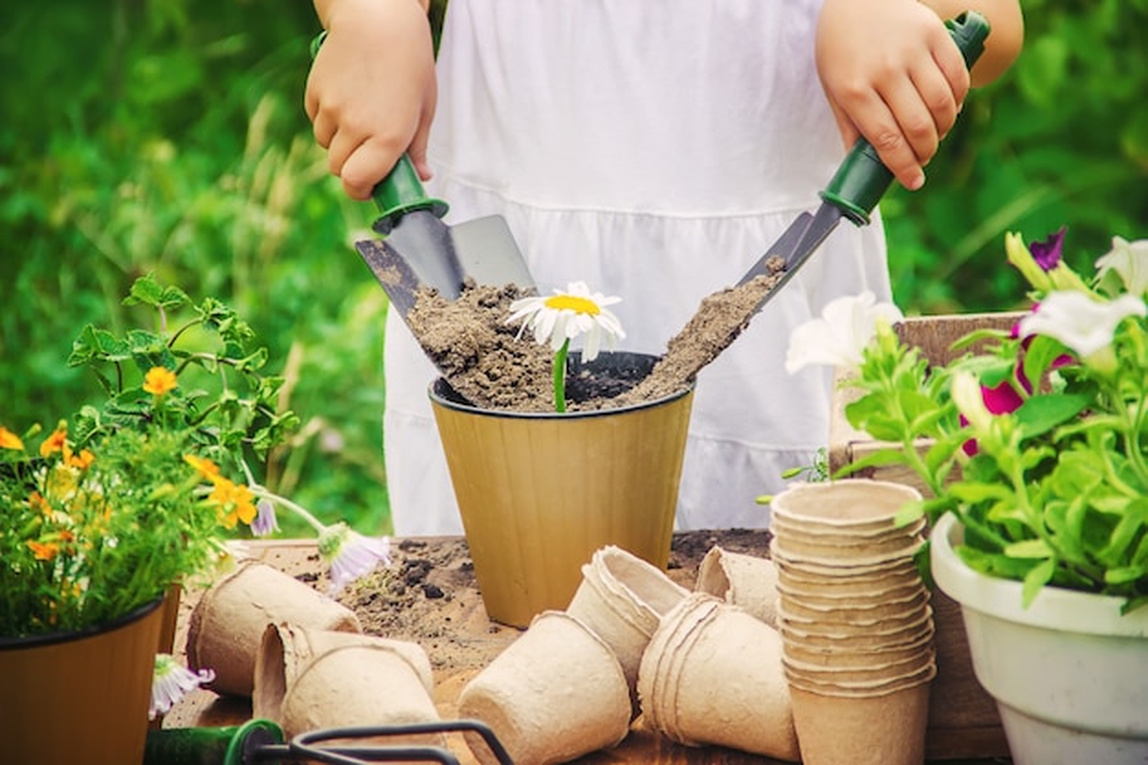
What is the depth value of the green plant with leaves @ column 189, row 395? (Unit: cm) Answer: 112.6
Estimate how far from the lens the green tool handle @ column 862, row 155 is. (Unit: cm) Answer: 125.1
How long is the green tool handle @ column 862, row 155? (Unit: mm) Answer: 126
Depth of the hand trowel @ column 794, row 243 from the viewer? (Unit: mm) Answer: 1215
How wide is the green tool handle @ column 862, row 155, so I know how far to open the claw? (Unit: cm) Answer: 2.5
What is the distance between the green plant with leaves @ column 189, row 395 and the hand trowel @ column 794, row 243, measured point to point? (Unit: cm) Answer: 31.8
